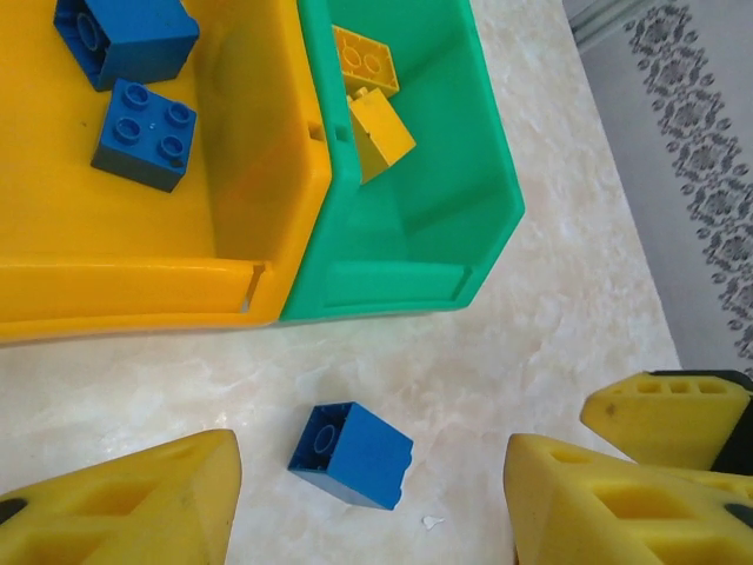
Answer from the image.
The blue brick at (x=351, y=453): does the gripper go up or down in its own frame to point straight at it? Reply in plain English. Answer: To aim directly at the blue brick at (x=351, y=453), the end effector must shift, in its own frame, down.
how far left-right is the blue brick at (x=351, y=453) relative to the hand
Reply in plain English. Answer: 0.9 cm left, approximately.
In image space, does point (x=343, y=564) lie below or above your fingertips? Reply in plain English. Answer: Point (x=343, y=564) appears below the fingertips in the picture.
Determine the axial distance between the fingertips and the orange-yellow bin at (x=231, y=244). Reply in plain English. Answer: 11.2 cm or so.
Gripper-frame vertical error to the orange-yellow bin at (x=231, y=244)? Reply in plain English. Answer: Target offset 0.3 cm up.
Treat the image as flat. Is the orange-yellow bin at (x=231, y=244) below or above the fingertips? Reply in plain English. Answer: The orange-yellow bin at (x=231, y=244) appears above the fingertips in the image.
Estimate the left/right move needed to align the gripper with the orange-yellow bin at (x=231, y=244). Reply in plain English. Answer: 5.9 cm left to line up with the orange-yellow bin at (x=231, y=244).
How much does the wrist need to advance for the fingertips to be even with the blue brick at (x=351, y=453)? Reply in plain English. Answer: Around 7.1 cm to go.
